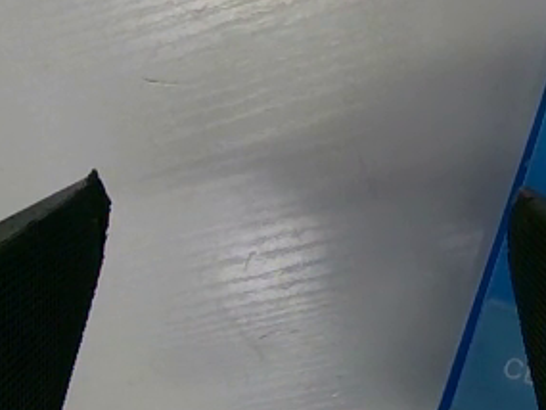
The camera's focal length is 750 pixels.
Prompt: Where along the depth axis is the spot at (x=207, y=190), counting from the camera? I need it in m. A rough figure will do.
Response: I'd say 0.24 meters.

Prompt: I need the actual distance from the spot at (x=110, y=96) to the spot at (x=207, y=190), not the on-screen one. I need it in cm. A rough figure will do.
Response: They're about 4 centimeters apart.

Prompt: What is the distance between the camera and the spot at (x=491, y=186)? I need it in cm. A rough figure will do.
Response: Roughly 22 centimeters.

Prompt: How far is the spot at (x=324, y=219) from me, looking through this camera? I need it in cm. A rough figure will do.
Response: Roughly 23 centimeters from the viewpoint.

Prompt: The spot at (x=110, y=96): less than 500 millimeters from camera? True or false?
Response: True

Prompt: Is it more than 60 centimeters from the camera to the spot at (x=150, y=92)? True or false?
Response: False

